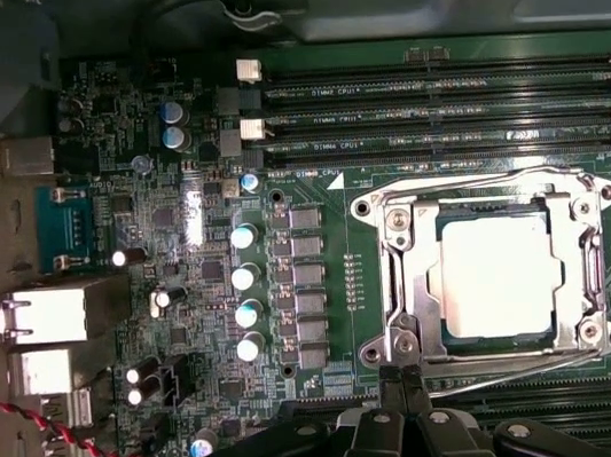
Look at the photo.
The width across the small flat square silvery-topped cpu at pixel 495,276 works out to 4.5 cm.
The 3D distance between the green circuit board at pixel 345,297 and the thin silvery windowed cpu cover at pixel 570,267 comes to 8.4 cm.
